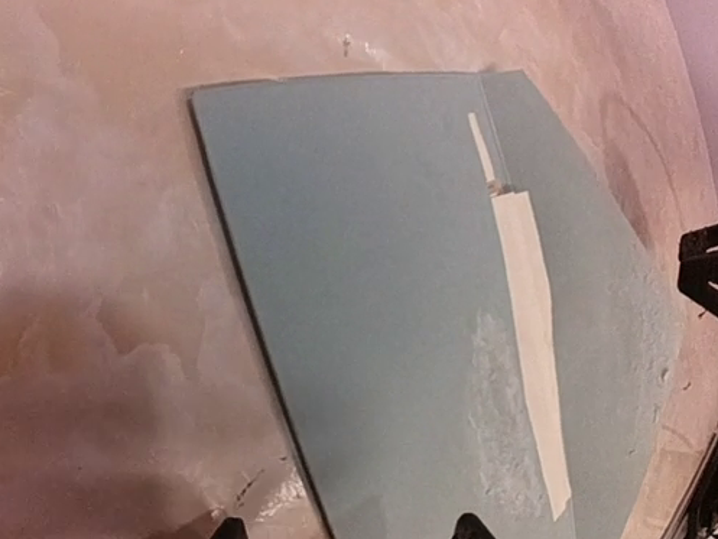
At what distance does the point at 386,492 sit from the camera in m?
0.13

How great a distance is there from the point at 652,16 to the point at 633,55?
14.7cm

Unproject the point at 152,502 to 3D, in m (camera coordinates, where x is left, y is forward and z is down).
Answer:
(0.041, 0.089, 0.046)

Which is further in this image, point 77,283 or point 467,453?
point 467,453

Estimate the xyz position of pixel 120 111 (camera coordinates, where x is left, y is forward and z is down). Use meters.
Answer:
(0.048, 0.093, -0.032)

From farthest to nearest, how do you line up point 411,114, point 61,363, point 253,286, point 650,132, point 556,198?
1. point 650,132
2. point 556,198
3. point 411,114
4. point 253,286
5. point 61,363

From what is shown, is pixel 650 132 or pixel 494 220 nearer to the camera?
pixel 494 220

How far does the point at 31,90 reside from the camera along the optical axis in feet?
0.27

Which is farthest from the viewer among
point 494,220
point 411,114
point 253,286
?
point 494,220

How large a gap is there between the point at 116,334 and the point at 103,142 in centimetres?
3.8

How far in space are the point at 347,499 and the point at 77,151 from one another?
0.10 m

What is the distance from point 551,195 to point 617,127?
115mm

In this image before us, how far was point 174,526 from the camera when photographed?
9.1 cm

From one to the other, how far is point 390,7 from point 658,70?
34.9 cm

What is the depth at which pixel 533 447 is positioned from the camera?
17.5cm

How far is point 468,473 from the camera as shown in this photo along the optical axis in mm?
150

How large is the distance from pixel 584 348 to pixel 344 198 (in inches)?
5.50

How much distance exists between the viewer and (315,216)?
0.400 feet

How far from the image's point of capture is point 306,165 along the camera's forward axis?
0.12 meters

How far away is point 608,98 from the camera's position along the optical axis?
0.27 meters

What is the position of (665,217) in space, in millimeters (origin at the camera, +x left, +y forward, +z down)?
(-216, 316, -38)

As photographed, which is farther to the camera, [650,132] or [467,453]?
[650,132]

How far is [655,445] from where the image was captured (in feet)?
0.90
